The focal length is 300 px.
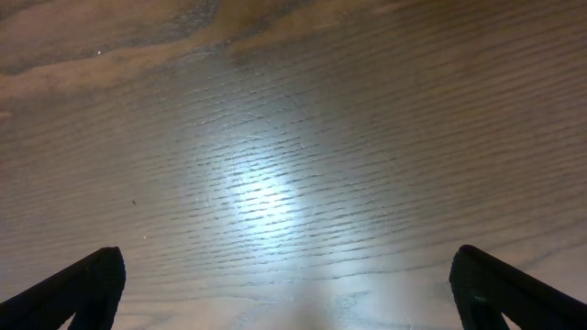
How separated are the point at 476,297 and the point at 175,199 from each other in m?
0.172

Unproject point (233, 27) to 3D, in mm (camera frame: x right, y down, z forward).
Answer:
(-29, -69, 149)

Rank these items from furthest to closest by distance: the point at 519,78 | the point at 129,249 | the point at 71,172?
the point at 129,249, the point at 71,172, the point at 519,78

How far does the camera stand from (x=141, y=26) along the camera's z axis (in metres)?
0.152

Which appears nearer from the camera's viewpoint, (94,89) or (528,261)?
(94,89)

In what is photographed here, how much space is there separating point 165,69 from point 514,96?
184 millimetres

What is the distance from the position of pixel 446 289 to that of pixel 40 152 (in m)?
0.288

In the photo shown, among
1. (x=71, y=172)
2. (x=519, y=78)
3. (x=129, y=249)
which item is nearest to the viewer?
(x=519, y=78)

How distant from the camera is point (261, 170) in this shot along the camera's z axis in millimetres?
181

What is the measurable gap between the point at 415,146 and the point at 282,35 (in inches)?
3.70

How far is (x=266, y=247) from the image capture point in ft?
0.677

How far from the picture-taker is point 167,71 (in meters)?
0.160

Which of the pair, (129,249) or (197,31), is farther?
(129,249)

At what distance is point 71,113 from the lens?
17.5cm

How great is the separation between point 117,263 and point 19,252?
0.214 meters

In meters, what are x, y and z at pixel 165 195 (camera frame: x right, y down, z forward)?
(-0.082, 0.021, 0.194)

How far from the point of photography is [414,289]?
0.696 ft

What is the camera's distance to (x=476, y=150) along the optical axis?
165 millimetres

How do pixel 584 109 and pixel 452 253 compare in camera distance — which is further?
pixel 452 253

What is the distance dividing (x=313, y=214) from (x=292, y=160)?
0.040 meters

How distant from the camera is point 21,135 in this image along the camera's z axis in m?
0.184

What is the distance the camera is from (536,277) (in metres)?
0.199

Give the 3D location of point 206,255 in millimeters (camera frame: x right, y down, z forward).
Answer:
(-60, 66, 213)
